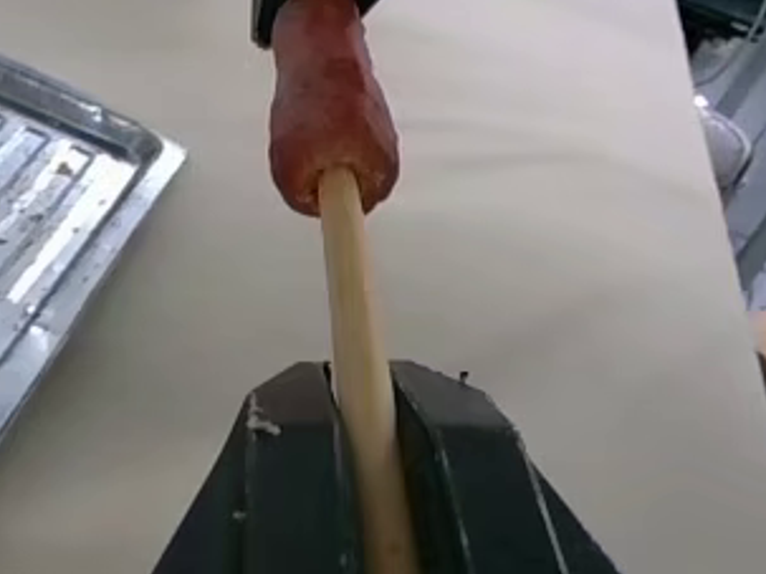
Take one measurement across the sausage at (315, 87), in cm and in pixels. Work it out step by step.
True size ≈ 1.5 cm
Edge pixels: (276, 89), (377, 84)
Apparent size = √((377 - 276)² + (89 - 84)²) = 101 px
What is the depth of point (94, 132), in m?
0.271
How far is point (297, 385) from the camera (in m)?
0.087
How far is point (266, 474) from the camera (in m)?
0.073
